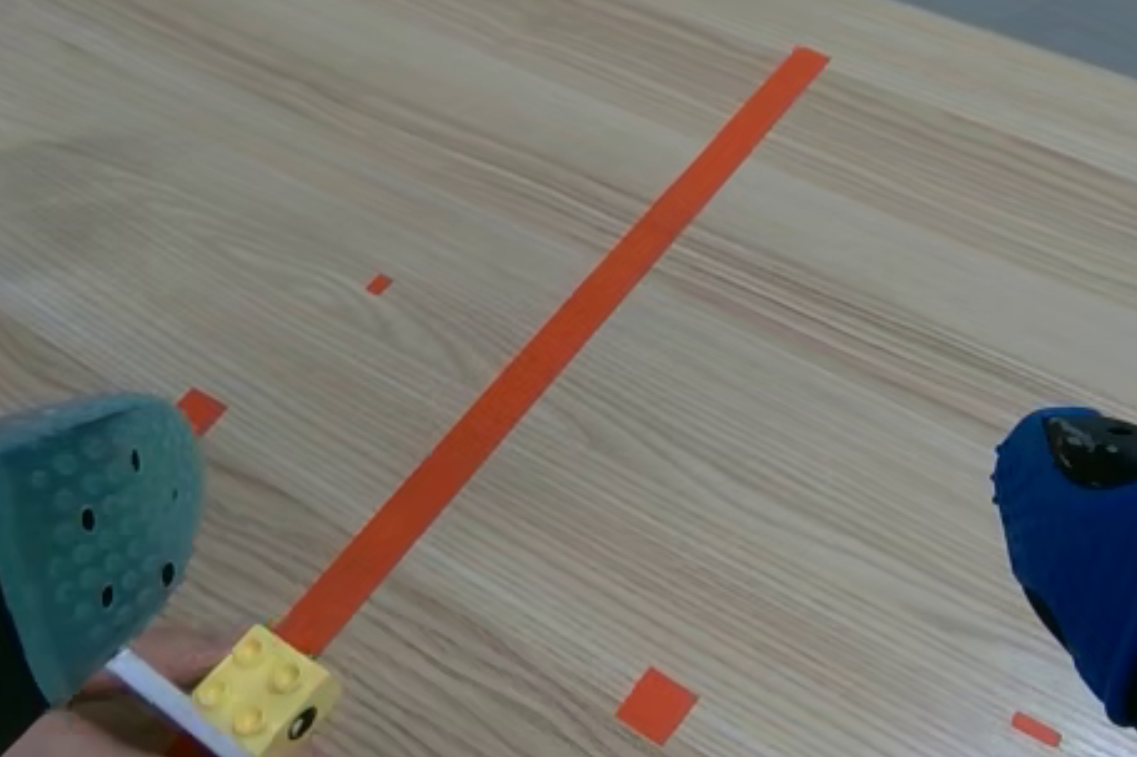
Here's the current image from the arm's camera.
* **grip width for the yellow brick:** 3.5 centimeters
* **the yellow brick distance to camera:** 29.5 centimeters
